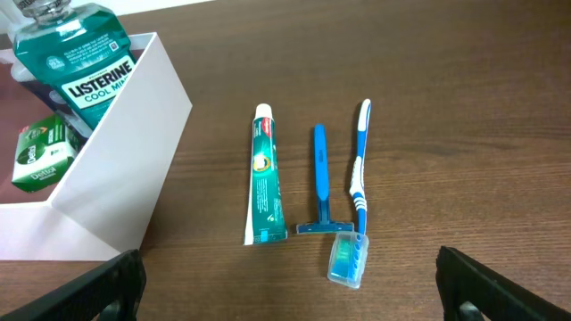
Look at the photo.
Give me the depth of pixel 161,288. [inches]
8.5 in, roughly.
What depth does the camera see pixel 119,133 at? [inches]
I'd say 8.5 in.
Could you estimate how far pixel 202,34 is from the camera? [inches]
Roughly 18.5 in.
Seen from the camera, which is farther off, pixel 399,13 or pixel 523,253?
Pixel 399,13 is the farther one.
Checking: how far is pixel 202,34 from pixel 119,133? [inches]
Somewhere around 12.3 in.
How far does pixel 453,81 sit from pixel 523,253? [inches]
Somewhere around 7.6 in.
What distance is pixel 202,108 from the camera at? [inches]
Roughly 13.6 in.
